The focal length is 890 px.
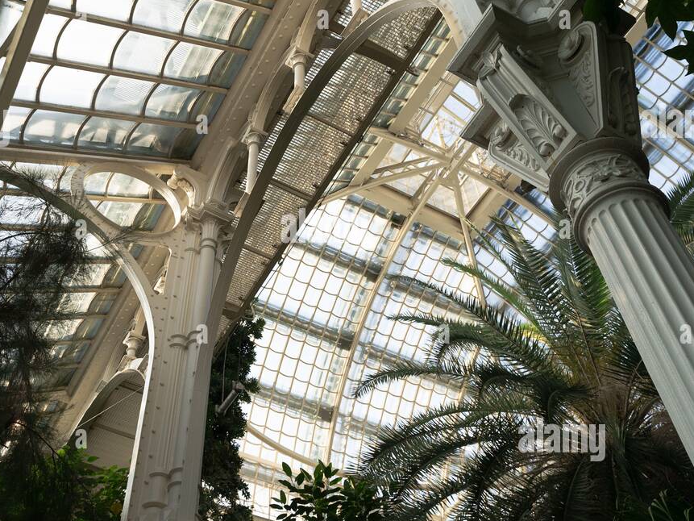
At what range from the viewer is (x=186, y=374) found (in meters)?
11.8

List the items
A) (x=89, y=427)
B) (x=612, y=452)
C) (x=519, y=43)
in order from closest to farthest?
(x=519, y=43) → (x=612, y=452) → (x=89, y=427)

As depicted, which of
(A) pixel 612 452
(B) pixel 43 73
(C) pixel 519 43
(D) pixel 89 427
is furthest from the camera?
(D) pixel 89 427

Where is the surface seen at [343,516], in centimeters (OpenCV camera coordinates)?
(-4, 305, 1063)

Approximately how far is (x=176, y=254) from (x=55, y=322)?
4.53 m

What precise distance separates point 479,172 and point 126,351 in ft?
43.1

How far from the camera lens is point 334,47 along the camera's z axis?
13.0m

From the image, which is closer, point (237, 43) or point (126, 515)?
point (126, 515)

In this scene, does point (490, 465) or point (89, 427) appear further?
point (89, 427)

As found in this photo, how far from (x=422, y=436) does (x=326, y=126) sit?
5151 mm

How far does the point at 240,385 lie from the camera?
15884mm

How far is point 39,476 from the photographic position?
8.32 m

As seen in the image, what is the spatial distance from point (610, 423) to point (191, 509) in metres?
5.03

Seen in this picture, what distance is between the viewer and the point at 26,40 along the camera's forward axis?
10.9m

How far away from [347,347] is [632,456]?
66.9 feet

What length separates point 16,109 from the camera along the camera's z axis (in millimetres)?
12984

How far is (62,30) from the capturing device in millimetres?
12312

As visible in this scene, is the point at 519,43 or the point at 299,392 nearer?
the point at 519,43

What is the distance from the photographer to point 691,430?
12.6 ft

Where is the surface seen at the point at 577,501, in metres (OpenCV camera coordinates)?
(2.54, 2.65, 9.89)

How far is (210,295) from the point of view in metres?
12.8

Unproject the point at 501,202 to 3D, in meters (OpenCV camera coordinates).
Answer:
(4.89, -1.82, 28.42)

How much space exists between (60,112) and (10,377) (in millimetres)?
6553
